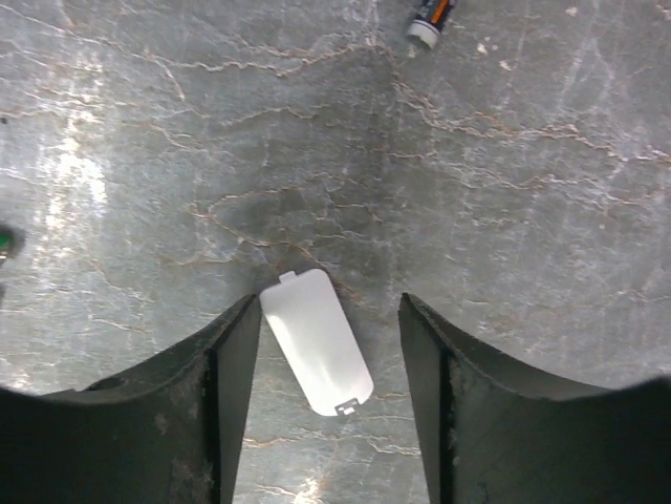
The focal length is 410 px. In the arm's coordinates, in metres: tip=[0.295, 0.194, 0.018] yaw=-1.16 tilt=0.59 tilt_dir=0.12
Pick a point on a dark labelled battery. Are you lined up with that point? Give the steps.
Dark labelled battery: pixel (427, 25)
Going straight down, the gripper lands at: (324, 296)
Error right in the picture ≈ 0.032 m
Error up in the picture ≈ 0.091 m
Picture right, in the arm's axes = (cos(yaw), sin(yaw)) = (cos(-1.16), sin(-1.16)) = (0.399, -0.917)
Picture up, in the arm's axes = (-sin(yaw), cos(yaw)) = (0.917, 0.399)
Move = error right × picture right + error up × picture up = 0.032 × (0.399, -0.917) + 0.091 × (0.917, 0.399) = (0.096, 0.007) m
New position = tip + move = (0.295, 0.194) + (0.096, 0.007) = (0.391, 0.201) m
Length of the move = √(0.096² + 0.007²) = 0.096 m
Lined up (within 0.02 m)? 0.096 ≥ 0.02, so no
